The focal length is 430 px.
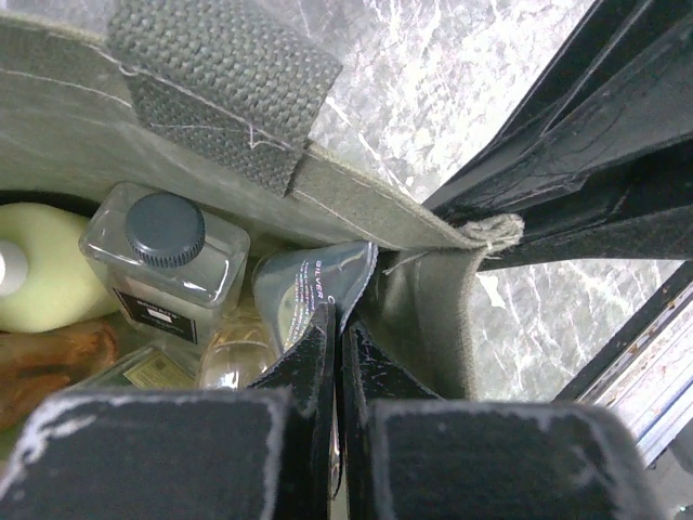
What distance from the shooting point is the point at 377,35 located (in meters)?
0.392

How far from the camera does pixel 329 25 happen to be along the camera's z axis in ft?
1.264

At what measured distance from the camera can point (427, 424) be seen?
33 millimetres

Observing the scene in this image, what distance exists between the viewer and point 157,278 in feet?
0.681

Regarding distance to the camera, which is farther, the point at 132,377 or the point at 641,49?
the point at 132,377

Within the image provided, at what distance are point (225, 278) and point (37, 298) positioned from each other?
110 mm

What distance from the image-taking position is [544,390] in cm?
41.4

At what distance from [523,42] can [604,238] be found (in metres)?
0.414

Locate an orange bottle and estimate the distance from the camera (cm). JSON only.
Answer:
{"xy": [43, 363], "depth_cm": 23.7}

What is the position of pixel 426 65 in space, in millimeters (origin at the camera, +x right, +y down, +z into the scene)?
(76, -187, 399)

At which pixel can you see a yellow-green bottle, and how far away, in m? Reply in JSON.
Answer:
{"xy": [43, 276], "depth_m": 0.230}

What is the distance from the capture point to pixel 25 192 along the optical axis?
0.803 ft

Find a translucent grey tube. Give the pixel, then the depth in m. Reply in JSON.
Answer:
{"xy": [309, 284], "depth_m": 0.166}

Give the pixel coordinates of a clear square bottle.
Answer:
(162, 254)

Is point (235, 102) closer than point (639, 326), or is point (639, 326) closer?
point (235, 102)

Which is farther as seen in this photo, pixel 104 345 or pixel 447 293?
pixel 104 345

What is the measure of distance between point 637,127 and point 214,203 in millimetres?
164

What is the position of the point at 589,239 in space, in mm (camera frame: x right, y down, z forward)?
(49, -5, 85)

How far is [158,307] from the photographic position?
0.819 ft

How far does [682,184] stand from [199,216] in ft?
0.604

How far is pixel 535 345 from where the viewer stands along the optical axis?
0.413 metres

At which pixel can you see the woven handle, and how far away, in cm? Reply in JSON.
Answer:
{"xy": [217, 76], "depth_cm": 7.4}
